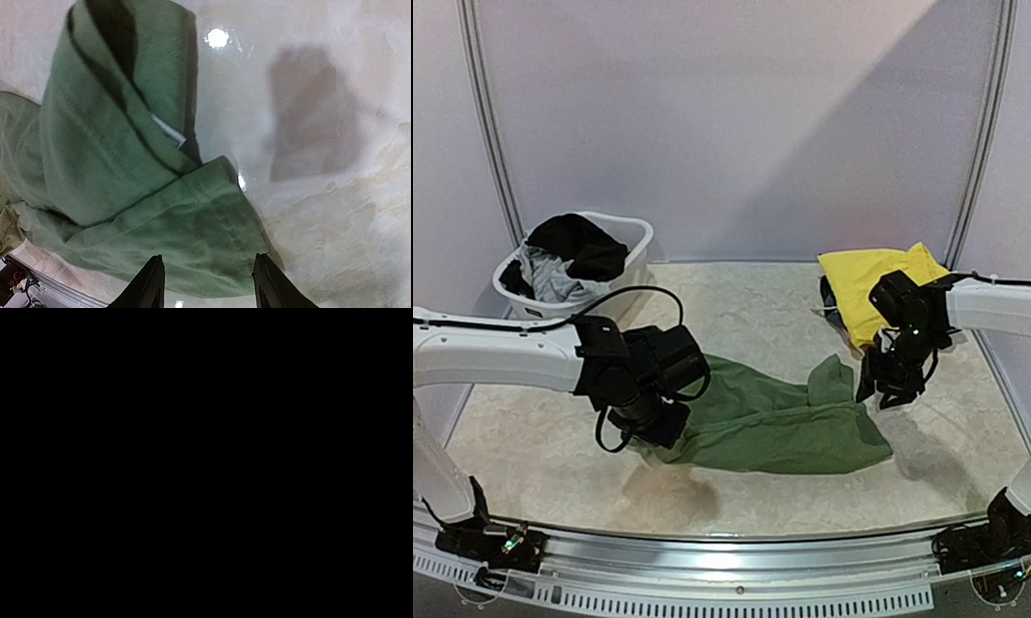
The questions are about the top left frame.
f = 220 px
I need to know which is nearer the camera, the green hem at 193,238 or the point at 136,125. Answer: The point at 136,125.
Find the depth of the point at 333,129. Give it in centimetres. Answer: About 10.3 cm.
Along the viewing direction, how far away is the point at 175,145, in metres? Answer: About 0.113 m.
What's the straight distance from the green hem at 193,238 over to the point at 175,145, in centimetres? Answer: About 6.2 cm.
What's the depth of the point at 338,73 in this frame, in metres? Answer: About 0.091 m.
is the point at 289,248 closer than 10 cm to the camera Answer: No.
